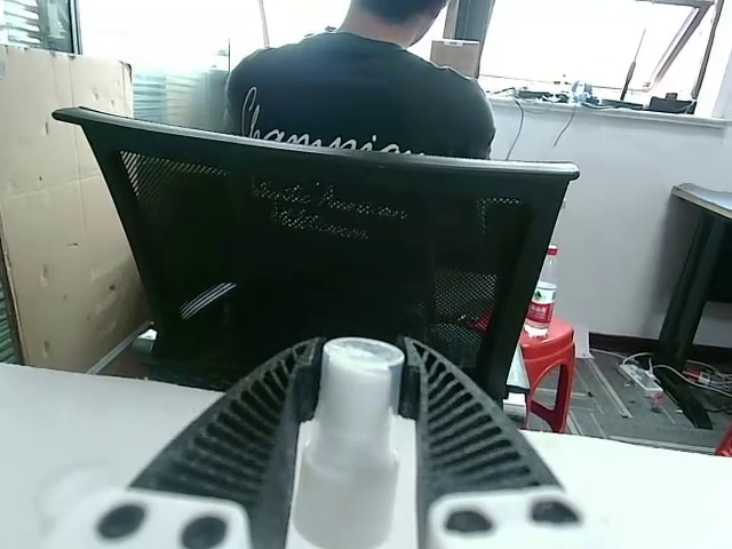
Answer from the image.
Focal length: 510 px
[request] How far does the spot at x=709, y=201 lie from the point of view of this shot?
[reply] 1.4 m
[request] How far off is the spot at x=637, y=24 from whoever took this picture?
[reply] 1.6 m
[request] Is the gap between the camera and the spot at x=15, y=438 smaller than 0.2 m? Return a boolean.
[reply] false
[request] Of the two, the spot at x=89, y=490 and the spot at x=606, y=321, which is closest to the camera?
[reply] the spot at x=89, y=490
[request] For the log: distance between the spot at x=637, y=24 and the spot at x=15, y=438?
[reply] 1.9 m
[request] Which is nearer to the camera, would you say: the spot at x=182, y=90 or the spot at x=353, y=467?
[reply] the spot at x=353, y=467
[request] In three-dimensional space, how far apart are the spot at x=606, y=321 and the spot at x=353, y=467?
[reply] 1.9 m
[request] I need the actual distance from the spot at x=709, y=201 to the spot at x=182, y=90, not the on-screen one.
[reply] 1.5 m
